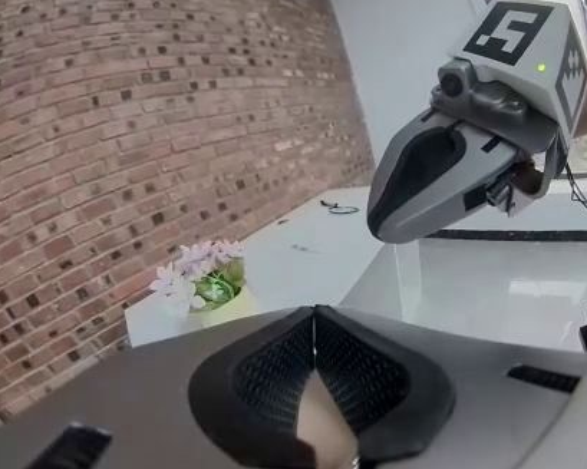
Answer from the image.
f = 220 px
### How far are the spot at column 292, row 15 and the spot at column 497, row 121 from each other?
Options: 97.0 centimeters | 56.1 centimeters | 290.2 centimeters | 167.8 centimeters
167.8 centimeters

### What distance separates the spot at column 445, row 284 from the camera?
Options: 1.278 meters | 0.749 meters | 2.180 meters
1.278 meters

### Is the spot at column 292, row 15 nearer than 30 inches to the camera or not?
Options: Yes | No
No

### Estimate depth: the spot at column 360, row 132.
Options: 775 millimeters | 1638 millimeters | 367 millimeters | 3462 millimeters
1638 millimeters

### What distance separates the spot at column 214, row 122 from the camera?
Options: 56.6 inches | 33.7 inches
33.7 inches

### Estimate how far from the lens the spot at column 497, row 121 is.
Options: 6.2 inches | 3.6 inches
3.6 inches

